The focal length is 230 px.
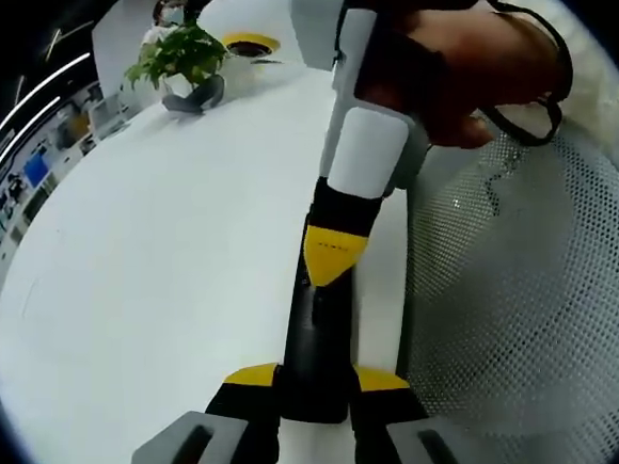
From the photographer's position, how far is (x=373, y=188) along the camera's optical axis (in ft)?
0.255

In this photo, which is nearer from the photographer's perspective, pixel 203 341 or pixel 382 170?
pixel 382 170

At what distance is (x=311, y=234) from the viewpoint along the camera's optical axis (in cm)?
10.0

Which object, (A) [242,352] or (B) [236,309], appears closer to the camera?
(A) [242,352]

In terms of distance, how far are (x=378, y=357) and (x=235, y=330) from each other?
0.095m

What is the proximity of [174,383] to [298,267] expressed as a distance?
0.127 m

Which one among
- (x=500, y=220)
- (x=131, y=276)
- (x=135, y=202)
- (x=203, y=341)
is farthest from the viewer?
(x=135, y=202)

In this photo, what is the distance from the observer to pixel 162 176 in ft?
0.898

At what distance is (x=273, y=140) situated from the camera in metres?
0.306

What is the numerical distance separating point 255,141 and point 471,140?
0.289m

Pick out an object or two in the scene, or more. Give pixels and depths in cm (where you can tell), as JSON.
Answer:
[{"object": "white desk", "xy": [179, 267], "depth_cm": 17.0}, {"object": "potted plant", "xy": [185, 57]}, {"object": "remote control", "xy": [318, 348], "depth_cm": 11.9}]

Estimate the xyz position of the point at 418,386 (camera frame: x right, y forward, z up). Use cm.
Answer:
(7.1, 10.8, -9.8)

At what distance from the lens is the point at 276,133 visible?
0.322 m

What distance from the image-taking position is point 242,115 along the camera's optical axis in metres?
0.399

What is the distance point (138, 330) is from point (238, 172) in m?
0.201

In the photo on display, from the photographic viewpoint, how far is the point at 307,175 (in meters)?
0.242

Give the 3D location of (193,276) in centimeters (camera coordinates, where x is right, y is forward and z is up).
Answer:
(-9.5, 16.4, -3.5)

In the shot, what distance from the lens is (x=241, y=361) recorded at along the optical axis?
12.2cm
